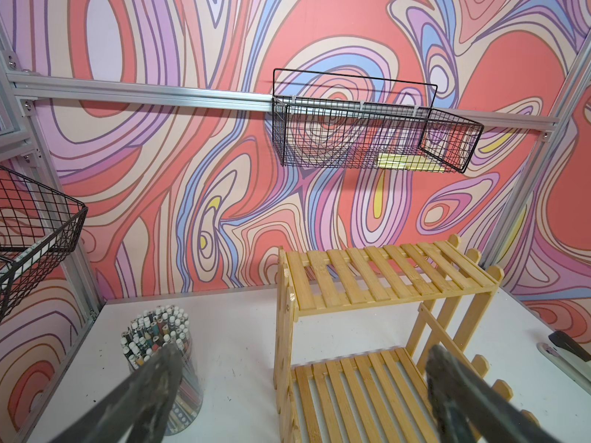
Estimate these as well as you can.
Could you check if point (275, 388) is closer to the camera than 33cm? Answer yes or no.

no

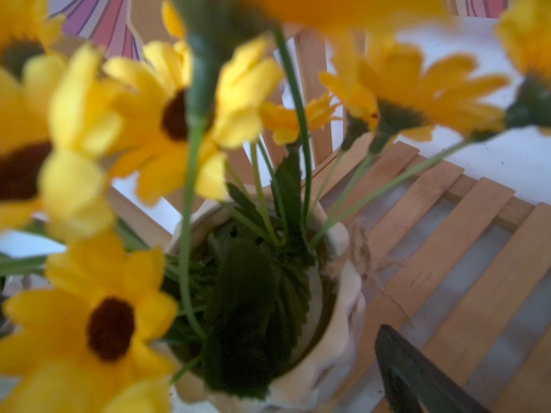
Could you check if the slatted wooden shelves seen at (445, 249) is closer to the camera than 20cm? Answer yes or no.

yes

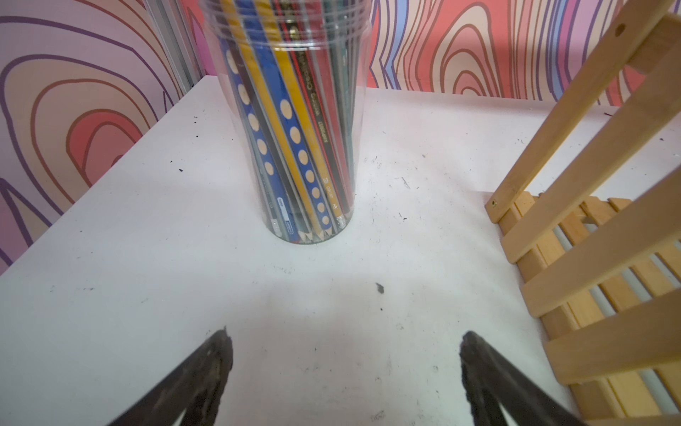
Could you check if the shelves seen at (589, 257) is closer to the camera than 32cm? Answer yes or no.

yes

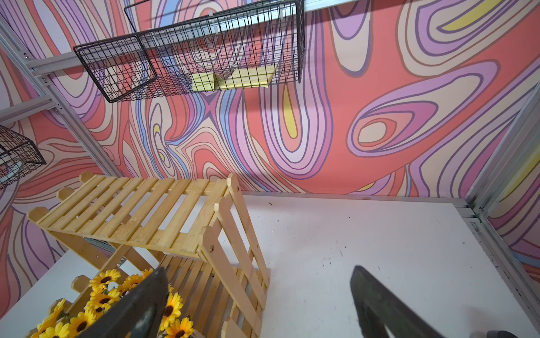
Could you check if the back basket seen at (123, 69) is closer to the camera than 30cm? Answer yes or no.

no

